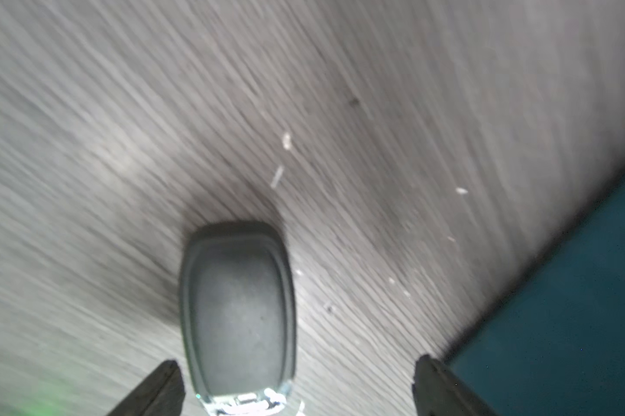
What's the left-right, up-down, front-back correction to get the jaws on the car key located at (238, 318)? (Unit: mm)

Left: 17 mm; up: 22 mm; forward: 3 mm.

